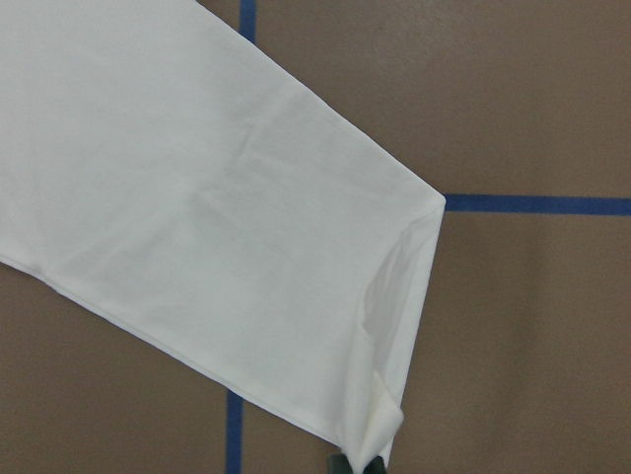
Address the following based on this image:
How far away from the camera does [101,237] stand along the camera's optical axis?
0.279 metres

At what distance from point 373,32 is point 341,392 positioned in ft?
0.700

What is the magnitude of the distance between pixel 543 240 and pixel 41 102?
12.45 inches

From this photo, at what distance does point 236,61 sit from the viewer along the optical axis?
0.906ft

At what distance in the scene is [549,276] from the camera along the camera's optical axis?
0.859ft

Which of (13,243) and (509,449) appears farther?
(13,243)

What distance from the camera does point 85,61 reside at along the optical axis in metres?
0.284

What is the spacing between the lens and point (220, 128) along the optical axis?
10.86 inches

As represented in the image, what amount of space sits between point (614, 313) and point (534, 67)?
0.148m

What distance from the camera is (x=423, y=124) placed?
26.8 cm

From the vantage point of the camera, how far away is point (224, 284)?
0.275 m

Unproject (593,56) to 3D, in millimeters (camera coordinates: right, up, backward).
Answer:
(158, 102, -260)

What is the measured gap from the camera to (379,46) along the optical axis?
270mm

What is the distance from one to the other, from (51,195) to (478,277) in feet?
0.868

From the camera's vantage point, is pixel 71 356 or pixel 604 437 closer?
pixel 604 437

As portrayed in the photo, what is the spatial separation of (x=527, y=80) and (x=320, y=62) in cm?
12.1

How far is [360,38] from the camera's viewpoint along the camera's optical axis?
10.66 inches

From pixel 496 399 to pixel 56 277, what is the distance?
27.5 cm

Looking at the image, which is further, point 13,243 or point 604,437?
point 13,243

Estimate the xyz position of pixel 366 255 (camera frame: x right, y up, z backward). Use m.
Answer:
(0.029, -0.012, -0.268)

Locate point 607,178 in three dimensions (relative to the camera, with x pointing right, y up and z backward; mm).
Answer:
(166, 33, -259)
